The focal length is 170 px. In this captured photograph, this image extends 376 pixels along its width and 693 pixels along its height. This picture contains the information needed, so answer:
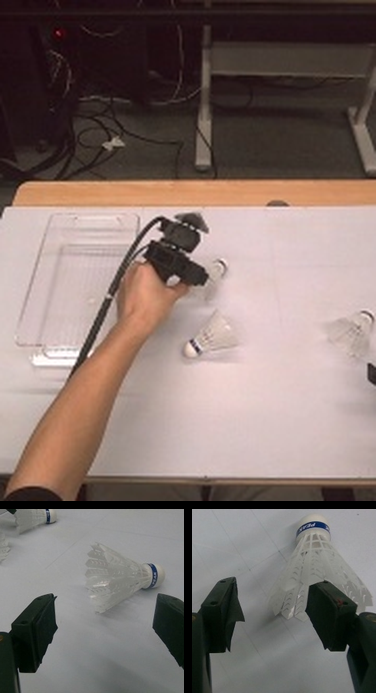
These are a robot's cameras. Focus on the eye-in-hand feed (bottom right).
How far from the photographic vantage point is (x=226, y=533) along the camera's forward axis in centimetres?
14.2

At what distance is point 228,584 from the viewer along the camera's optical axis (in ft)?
0.306

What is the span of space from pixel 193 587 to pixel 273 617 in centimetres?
7.2

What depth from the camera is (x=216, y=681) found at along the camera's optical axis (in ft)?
0.411

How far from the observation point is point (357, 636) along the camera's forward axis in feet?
0.258

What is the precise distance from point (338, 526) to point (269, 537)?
0.201ft

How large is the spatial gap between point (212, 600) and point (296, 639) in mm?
80

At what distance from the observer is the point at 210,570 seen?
0.447 feet

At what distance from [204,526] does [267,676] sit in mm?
140

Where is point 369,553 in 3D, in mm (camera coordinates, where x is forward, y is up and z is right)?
(151, 40, 72)

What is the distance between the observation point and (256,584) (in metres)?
0.139

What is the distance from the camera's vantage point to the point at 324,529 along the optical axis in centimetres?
12.9

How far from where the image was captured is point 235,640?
0.131 metres

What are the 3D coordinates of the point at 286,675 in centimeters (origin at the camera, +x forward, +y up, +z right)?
(13.1, -5.9, 0.2)

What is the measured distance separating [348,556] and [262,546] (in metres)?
0.074

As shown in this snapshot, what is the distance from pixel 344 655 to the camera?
0.138 meters

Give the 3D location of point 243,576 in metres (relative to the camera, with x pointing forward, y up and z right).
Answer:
(0.138, 0.021, -0.035)

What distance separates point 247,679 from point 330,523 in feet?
0.493
